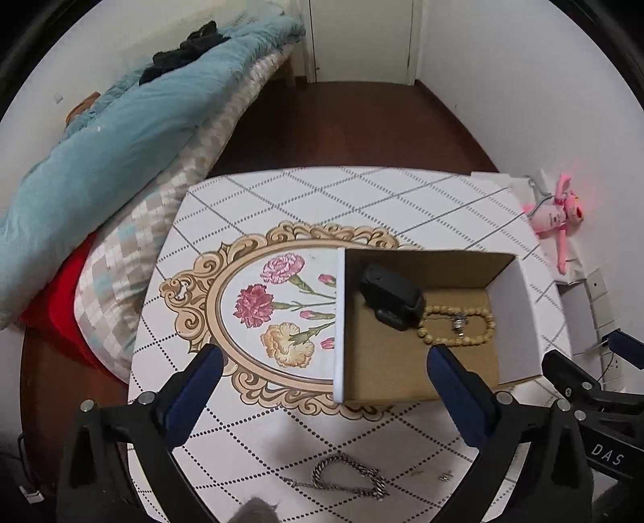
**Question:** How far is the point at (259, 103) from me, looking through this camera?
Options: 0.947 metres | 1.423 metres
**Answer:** 1.423 metres

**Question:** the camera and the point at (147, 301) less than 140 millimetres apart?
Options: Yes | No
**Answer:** No

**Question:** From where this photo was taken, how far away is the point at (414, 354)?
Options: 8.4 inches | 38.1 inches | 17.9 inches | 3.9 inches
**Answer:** 8.4 inches

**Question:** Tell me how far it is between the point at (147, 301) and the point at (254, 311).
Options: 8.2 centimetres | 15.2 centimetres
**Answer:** 15.2 centimetres

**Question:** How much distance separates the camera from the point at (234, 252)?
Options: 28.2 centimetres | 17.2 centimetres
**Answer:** 28.2 centimetres

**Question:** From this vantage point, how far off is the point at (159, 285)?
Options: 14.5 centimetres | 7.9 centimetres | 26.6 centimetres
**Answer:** 26.6 centimetres

